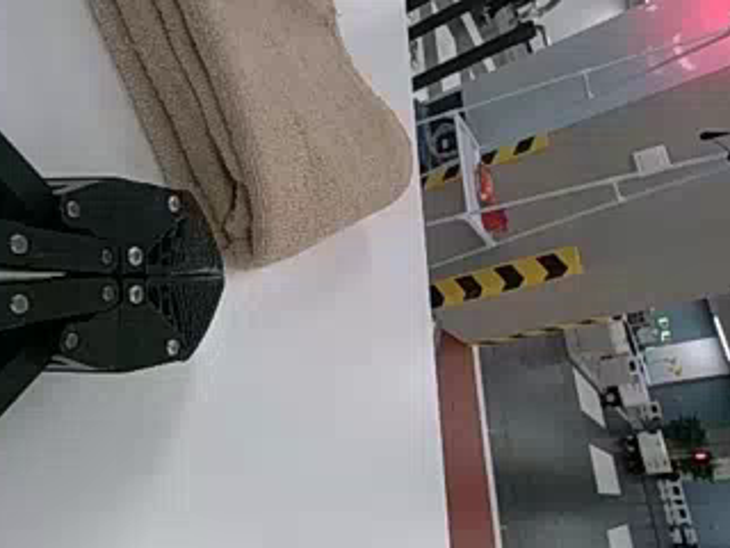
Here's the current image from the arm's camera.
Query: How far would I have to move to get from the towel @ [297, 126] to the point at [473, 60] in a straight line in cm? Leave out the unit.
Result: 209
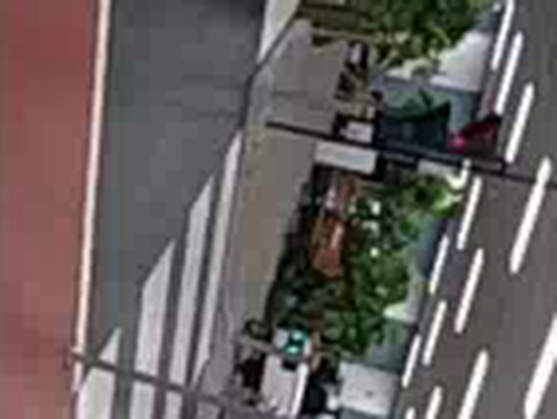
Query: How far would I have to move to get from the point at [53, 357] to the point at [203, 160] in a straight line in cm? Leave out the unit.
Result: 242
